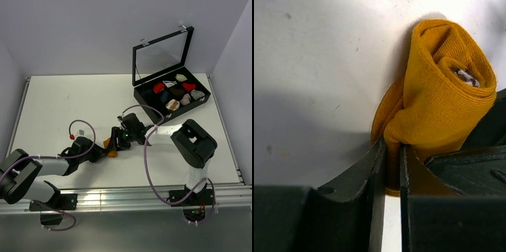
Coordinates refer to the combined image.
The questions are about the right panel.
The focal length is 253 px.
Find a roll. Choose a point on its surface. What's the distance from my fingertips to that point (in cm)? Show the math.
Where the fingertips would meet: pixel (394, 144), depth ≈ 14.9 cm
Roll: pixel (447, 103), depth ≈ 12.0 cm
Forward = object depth - fingertip depth = 12.0 - 14.9 = -2.9 cm
Right of the fingertips ≈ 2.6 cm
Down from the fingertips ≈ -2.3 cm
Distance = sqrt(forward^2 + right^2 + down^2) = sqrt((-2.9)^2 + 2.6^2 + (-2.3)^2) = 4.5 cm
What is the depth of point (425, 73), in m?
0.120
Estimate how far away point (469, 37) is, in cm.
14.5
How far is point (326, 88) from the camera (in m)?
0.109
